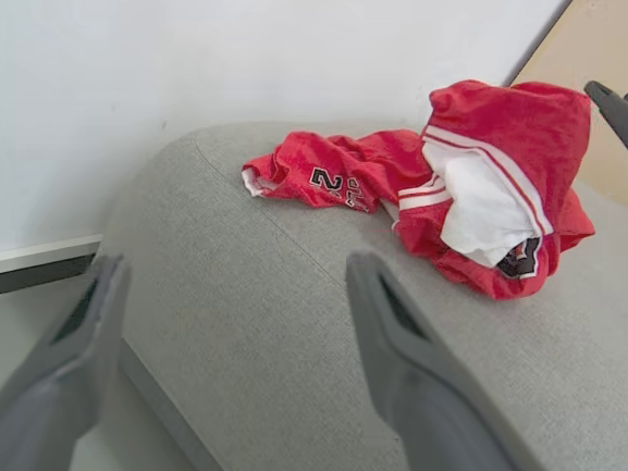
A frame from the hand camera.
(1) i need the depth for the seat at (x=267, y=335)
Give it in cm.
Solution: Roughly 46.0 cm.
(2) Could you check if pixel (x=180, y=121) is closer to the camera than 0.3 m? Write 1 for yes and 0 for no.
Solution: 0
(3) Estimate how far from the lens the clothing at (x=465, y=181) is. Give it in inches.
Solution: It's roughly 17.9 in from the lens.
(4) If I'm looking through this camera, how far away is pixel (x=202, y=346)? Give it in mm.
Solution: The camera is 496 mm from pixel (x=202, y=346).
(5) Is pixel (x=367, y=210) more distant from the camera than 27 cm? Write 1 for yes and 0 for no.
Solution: 1
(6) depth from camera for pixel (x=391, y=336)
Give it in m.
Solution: It's 0.086 m away.
